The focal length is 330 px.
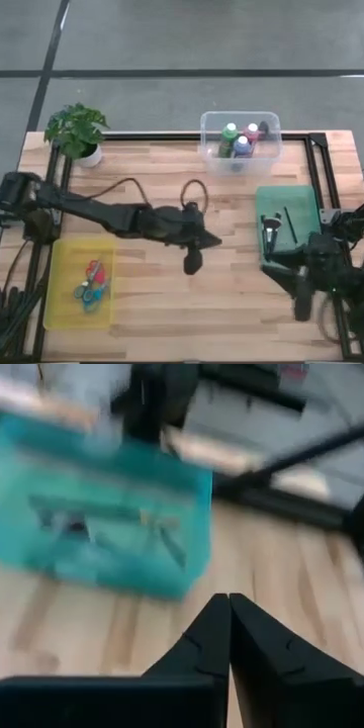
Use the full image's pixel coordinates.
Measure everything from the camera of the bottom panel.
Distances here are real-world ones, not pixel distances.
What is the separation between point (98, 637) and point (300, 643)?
25.1 centimetres

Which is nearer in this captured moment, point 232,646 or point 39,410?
point 232,646

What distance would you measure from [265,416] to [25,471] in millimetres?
3142

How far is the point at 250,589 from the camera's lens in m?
0.38

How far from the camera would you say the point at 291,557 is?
441 millimetres

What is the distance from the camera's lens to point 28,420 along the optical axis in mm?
410

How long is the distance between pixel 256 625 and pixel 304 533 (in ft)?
1.47

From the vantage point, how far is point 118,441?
0.43 meters

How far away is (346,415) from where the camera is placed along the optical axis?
376.2cm

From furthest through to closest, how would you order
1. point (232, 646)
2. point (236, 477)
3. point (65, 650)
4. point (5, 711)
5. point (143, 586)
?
point (236, 477) > point (143, 586) > point (65, 650) > point (232, 646) > point (5, 711)

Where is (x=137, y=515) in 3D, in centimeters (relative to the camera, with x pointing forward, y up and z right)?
(41.8, 3.8, -5.6)

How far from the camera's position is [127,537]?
387 mm

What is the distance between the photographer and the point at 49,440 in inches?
17.07

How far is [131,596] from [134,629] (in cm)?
3.8

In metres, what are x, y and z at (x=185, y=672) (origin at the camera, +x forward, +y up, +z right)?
(0.058, -0.023, 0.001)

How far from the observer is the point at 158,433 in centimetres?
44.2

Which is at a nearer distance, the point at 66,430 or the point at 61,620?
the point at 61,620
